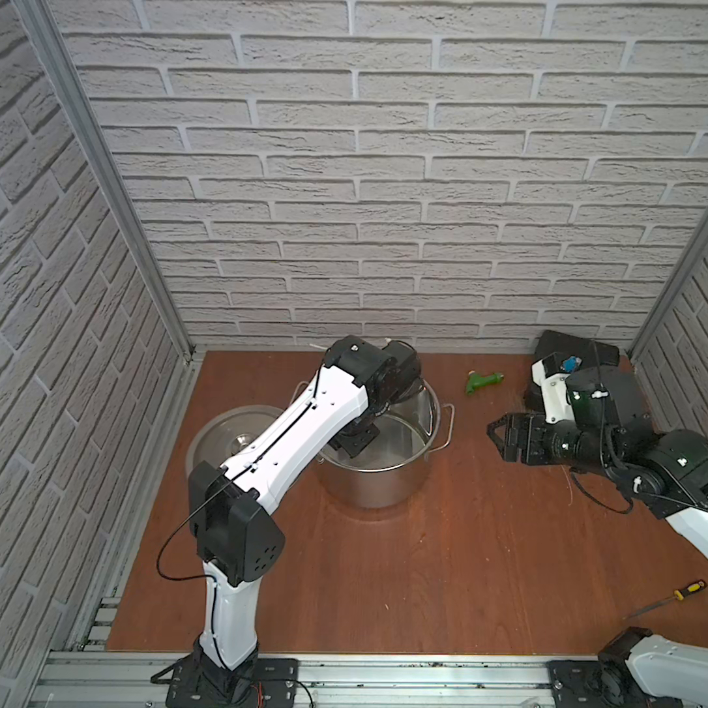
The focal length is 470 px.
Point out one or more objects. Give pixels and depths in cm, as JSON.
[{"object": "yellow handled screwdriver", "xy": [677, 596], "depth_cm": 84.5}, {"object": "aluminium front rail", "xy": [357, 688], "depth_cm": 76.6}, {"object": "green plastic tap", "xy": [474, 381], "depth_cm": 115.5}]
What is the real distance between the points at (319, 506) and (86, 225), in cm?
67.8
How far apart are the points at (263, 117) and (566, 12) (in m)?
0.515
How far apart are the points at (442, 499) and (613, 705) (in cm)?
42.9
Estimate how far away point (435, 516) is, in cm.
95.1
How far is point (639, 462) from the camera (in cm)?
46.3
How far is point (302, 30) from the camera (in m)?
0.734
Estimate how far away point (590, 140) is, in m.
0.867
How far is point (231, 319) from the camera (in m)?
1.202
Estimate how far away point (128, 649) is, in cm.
79.2
